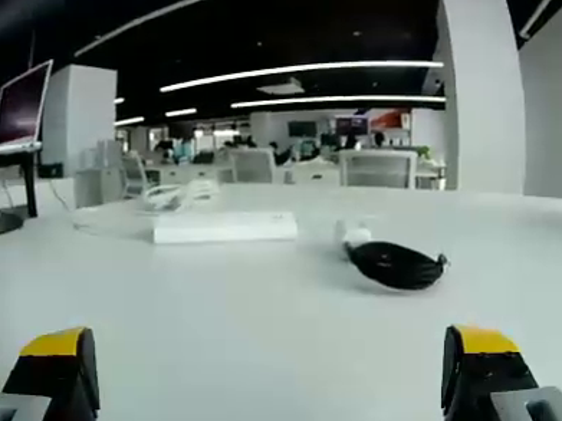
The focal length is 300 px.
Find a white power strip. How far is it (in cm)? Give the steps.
Position in the image: (183, 227)
Edges: (154, 227), (296, 227)
Apparent size = 296 - 154 = 142 px
Physical size: about 20.7 cm
Depth = focal length * physical size / apparent size = 300 * 20.7 / 142 = 43.7 cm
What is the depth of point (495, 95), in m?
2.096
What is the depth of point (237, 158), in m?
2.727
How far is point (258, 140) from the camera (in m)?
5.112
